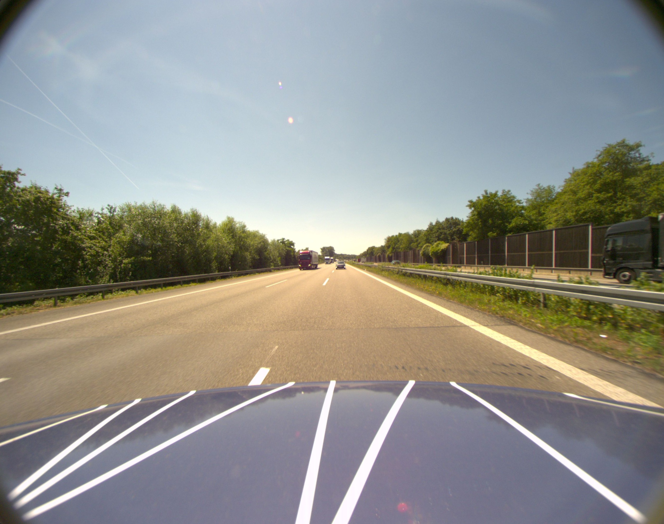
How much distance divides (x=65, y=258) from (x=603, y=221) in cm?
4423

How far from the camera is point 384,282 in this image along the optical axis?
16.5 metres

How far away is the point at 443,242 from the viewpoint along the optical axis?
5984 cm

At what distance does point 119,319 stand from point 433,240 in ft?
236

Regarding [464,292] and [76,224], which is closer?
[464,292]

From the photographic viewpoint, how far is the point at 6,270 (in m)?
11.7

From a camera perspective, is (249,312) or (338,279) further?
(338,279)

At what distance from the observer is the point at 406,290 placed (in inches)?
475

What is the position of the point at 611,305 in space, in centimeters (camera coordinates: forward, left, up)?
(441, -527, -77)

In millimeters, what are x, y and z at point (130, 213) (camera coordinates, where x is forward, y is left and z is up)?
(21532, 18740, 4727)

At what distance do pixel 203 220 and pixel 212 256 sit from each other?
16.5 ft

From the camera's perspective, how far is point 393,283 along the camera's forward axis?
619 inches

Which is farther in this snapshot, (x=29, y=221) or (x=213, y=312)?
(x=29, y=221)

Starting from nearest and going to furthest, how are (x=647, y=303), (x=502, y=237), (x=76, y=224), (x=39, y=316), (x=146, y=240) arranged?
(x=647, y=303)
(x=39, y=316)
(x=76, y=224)
(x=146, y=240)
(x=502, y=237)

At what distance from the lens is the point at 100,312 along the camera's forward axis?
9.13m

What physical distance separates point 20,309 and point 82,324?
676 centimetres

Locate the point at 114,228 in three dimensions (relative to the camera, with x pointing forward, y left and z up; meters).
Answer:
(19.62, 18.38, 3.04)

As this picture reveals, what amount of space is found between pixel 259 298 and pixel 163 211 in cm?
1569

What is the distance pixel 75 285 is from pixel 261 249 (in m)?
31.0

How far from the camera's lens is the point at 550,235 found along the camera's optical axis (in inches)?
1124

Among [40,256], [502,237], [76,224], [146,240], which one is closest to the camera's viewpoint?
[40,256]

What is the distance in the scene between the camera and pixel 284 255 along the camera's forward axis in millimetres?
64146

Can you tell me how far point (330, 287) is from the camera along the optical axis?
14.6m
